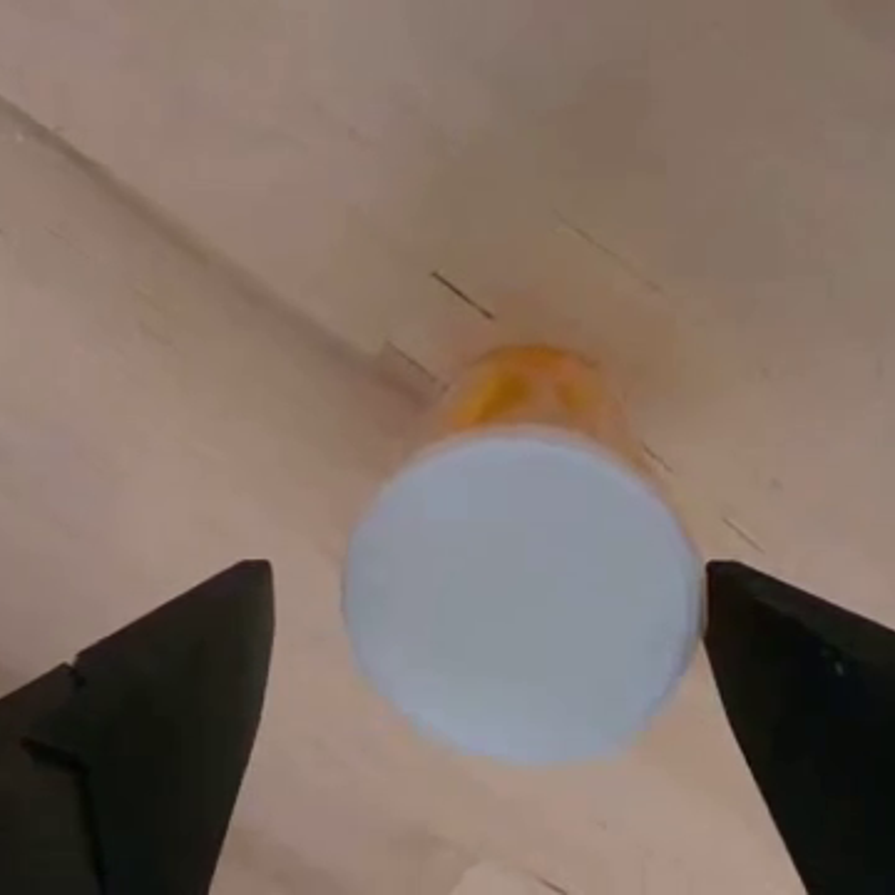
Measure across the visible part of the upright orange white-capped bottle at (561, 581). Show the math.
Actual size ~ 4.2 cm
Edge pixels: (398, 470), (688, 668)
Size in the image = sqrt((688 - 398)**2 + (668 - 470)**2) = 351 px
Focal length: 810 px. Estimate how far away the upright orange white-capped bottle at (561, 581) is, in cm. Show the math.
Depth = focal length * actual size / size in the image = 810 * 4.2 / 351 = 9.7 cm
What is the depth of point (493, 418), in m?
0.10
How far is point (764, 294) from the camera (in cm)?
14.5
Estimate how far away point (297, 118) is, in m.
0.15
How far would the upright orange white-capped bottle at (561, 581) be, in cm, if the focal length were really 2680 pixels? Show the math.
Depth = focal length * actual size / size in the image = 2680 * 4.2 / 351 = 32.1 cm
